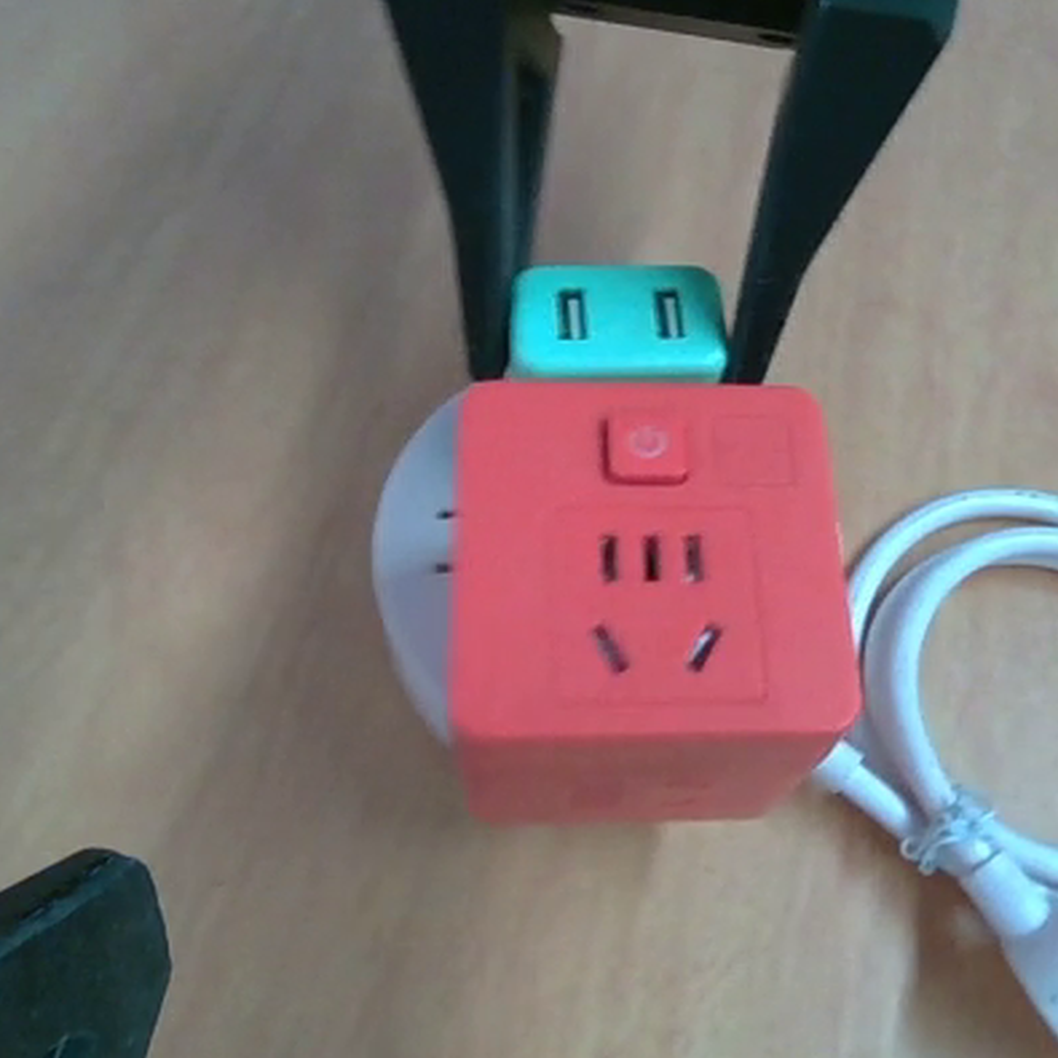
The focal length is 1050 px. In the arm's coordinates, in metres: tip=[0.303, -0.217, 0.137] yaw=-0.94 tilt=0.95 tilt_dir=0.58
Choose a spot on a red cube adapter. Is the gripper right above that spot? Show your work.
Red cube adapter: at (641, 595)
Spot straight below the gripper: (591, 1023)
Error right in the picture: about 0.003 m
Error up in the picture: about 0.051 m
Picture right, in the arm's axes = (cos(yaw), sin(yaw)) = (cos(-0.94), sin(-0.94)) = (0.590, -0.808)
Picture up, in the arm's axes = (-sin(yaw), cos(yaw)) = (0.808, 0.590)
Move = error right * picture right + error up * picture up = 0.003 * (0.590, -0.808) + 0.051 * (0.808, 0.590) = (0.043, 0.028) m
Target = tip + move = (0.303, -0.217) + (0.043, 0.028) = (0.346, -0.189) m
Length of the move = sqrt(0.043^2 + 0.028^2) = 0.051 m
Lined up (within 0.02 m)? 0.051 >= 0.02, so no
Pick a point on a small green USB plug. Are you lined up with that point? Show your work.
Small green USB plug: at (617, 320)
Spot straight below the gripper: (591, 1023)
Error right in the picture: about -0.002 m
Error up in the picture: about 0.113 m
Picture right, in the arm's axes = (cos(yaw), sin(yaw)) = (cos(-0.94), sin(-0.94)) = (0.590, -0.808)
Picture up, in the arm's axes = (-sin(yaw), cos(yaw)) = (0.808, 0.590)
Move = error right * picture right + error up * picture up = -0.002 * (0.590, -0.808) + 0.113 * (0.808, 0.590) = (0.090, 0.068) m
Target = tip + move = (0.303, -0.217) + (0.090, 0.068) = (0.393, -0.149) m
Length of the move = sqrt(0.090^2 + 0.068^2) = 0.113 m
Lined up (within 0.02 m)? 0.113 >= 0.02, so no
